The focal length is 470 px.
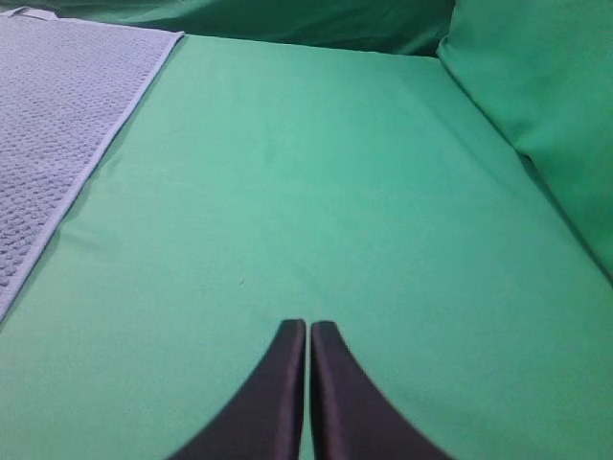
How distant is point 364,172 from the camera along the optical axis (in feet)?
1.364

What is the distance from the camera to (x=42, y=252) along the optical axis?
0.305 metres

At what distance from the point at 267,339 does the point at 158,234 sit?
4.56 inches

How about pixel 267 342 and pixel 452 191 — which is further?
pixel 452 191

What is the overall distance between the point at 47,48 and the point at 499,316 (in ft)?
1.855

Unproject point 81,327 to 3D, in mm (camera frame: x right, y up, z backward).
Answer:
(-124, -61, -263)

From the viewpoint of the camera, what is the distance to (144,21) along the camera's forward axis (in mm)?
664

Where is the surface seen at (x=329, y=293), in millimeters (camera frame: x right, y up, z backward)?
(15, -48, -300)

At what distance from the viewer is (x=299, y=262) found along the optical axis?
1.051 ft

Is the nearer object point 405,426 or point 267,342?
point 405,426

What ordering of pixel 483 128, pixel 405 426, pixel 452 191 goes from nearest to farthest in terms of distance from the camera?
pixel 405 426 < pixel 452 191 < pixel 483 128

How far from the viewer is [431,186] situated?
0.408 m

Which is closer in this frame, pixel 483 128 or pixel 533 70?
pixel 533 70

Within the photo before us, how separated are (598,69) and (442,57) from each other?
299 mm

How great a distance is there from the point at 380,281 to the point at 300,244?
2.44 inches

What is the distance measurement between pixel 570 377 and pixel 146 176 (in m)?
0.323

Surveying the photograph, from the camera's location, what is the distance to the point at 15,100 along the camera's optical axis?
455 millimetres

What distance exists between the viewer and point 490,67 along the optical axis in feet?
1.742

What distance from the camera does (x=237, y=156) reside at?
0.416 m

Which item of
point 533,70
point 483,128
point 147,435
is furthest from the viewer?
point 483,128

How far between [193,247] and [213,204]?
5.0cm

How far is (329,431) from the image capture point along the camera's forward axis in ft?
0.238

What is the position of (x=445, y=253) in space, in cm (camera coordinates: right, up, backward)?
(10.1, -2.6, -34.1)
